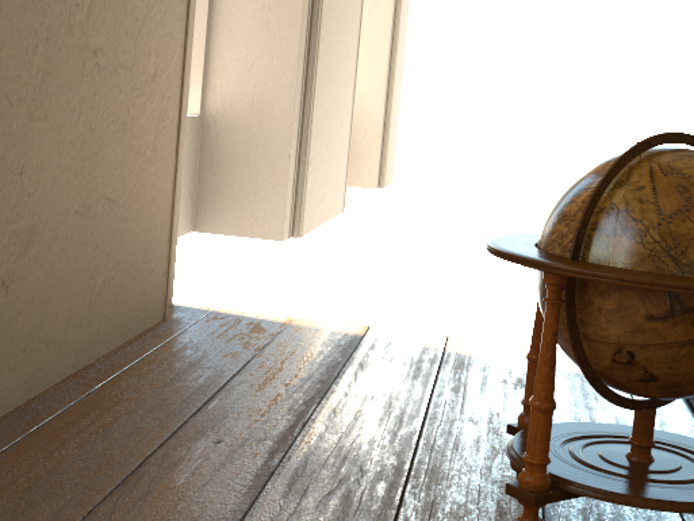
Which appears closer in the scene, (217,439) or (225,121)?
(217,439)

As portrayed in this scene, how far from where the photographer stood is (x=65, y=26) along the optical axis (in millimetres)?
5266

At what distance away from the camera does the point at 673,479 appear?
13.8 feet

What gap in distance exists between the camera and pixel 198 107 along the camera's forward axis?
11.5m

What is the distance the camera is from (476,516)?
438cm

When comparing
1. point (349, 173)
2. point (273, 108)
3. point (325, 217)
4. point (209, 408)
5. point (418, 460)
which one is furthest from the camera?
point (349, 173)

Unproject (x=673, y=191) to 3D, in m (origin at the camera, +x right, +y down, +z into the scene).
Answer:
(1.09, -0.23, 3.98)

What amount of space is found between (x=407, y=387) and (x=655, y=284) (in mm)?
2624

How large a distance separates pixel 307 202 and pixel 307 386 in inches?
252

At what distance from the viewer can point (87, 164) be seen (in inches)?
226

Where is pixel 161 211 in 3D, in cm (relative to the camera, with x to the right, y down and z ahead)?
(-109, -29, 709)

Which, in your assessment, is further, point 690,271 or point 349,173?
point 349,173

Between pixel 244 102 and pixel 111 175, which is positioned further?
pixel 244 102

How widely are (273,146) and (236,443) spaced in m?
6.85

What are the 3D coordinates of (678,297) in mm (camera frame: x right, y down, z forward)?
(1077, 118, 3891)

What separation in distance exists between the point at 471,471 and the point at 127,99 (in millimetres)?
2709

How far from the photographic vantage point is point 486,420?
5.73 metres

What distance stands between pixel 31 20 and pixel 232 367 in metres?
2.20

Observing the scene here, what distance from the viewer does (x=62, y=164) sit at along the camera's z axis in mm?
5431

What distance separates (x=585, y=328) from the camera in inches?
161

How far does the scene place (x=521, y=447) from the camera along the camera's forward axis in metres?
4.44

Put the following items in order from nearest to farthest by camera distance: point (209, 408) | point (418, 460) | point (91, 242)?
point (418, 460) < point (209, 408) < point (91, 242)

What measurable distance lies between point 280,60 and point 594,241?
781 cm
